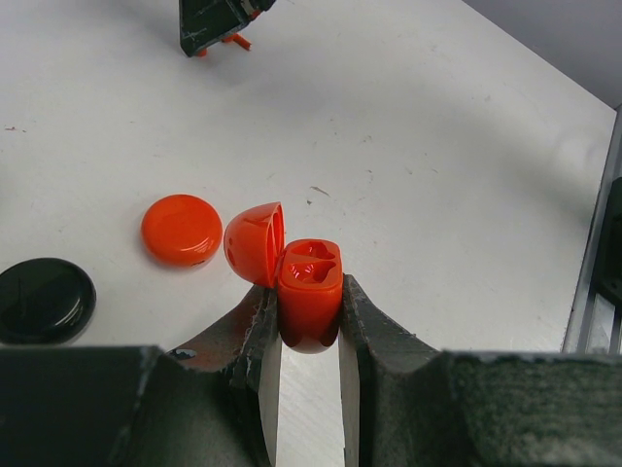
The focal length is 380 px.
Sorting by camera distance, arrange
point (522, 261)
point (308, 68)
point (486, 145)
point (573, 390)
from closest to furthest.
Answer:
point (573, 390) → point (522, 261) → point (308, 68) → point (486, 145)

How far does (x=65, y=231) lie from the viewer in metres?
0.229

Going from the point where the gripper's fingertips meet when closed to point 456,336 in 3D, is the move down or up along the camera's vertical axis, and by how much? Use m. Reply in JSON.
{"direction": "down", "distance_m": 0.055}

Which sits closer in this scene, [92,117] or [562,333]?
[92,117]

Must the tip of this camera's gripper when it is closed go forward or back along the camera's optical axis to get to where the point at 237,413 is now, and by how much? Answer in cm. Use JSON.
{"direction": "back", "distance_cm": 8.6}

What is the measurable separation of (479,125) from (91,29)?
1.291 feet

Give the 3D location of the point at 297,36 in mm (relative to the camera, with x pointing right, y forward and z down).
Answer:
(-14, 402, -213)

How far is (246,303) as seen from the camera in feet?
0.364

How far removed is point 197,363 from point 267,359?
0.032 metres

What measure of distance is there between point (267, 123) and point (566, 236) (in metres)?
0.314

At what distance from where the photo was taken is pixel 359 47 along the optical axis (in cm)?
43.0

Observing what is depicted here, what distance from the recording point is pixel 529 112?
0.478m

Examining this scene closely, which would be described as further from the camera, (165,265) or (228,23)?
(228,23)

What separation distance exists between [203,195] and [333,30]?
27.8cm

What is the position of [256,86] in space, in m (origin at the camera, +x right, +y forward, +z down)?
(-0.050, 0.344, -0.137)

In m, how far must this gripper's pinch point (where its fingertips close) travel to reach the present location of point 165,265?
0.128

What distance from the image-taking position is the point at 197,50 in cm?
32.5

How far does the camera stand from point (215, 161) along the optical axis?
0.290 m

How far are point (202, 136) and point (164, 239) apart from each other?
10.7cm

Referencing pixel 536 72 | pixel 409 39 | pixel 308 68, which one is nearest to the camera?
pixel 308 68

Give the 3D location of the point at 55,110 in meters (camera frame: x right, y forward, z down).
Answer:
(-0.182, 0.268, -0.090)

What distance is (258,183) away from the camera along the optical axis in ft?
0.957

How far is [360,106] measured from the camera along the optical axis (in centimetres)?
37.7

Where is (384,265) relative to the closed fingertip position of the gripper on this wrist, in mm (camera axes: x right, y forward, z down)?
(56, 142, 3)

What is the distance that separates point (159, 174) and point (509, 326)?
29.1 centimetres

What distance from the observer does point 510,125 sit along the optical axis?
448mm
